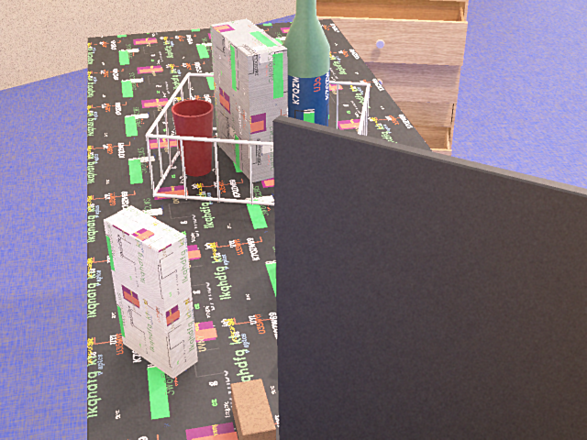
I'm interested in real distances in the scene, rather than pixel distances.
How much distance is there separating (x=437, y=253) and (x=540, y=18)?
183.40 inches

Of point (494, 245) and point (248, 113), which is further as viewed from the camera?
point (248, 113)

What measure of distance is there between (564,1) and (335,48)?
375.0 cm

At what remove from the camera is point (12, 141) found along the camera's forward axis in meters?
3.45

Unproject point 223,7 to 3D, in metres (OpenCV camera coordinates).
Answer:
(-0.393, -1.188, 4.494)

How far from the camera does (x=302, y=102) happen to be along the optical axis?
126.9 centimetres

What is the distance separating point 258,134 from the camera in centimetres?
123.2

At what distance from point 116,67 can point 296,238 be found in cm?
127.5

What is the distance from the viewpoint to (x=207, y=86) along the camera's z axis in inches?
62.69

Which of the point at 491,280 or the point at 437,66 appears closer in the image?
the point at 491,280

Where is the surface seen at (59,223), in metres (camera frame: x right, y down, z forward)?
(-0.847, 0.012, 2.905)

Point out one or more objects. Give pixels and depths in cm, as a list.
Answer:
- cup (194, 127): 123.6 cm

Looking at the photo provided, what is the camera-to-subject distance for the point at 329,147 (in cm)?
45.8

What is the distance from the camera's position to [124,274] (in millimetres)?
880

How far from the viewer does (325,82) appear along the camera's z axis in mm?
1266

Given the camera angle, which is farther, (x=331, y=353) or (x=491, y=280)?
(x=331, y=353)

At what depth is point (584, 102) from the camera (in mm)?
3757

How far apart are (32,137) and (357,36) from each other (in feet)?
5.43
